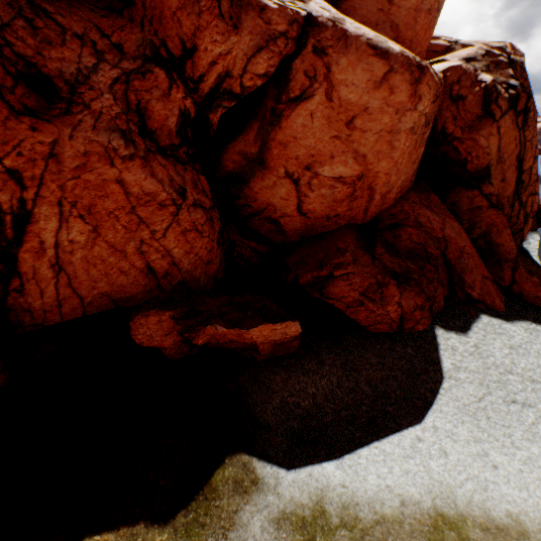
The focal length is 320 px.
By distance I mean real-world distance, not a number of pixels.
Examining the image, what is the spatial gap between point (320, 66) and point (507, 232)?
16339 millimetres

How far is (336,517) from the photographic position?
940 cm

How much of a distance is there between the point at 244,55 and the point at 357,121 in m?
6.41

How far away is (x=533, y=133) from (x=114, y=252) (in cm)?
3090

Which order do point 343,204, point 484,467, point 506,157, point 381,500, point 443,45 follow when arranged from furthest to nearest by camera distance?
1. point 443,45
2. point 506,157
3. point 343,204
4. point 484,467
5. point 381,500

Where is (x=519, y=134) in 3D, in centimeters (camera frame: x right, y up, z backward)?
(1806, 998, -2400)

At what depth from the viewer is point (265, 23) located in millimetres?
13187

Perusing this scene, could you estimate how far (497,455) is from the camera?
37.7ft

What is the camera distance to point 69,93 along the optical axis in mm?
11257

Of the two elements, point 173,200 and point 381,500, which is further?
point 173,200

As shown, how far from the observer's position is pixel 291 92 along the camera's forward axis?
15271mm

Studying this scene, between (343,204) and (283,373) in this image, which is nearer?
(283,373)

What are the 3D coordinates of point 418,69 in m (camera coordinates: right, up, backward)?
(7.53, 10.34, -16.31)

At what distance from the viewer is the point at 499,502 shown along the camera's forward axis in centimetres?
1023

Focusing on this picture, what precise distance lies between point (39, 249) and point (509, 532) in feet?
54.9

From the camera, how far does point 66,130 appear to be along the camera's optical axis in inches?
423

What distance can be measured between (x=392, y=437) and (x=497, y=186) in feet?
70.7

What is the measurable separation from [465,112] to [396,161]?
28.8 feet

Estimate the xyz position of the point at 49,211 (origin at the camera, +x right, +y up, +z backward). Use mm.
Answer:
(-7874, 2122, -10954)

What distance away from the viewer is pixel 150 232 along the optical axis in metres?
12.9

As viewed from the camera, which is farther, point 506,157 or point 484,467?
point 506,157

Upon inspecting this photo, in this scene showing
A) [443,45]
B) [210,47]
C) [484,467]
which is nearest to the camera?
[484,467]

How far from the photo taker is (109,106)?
11695mm
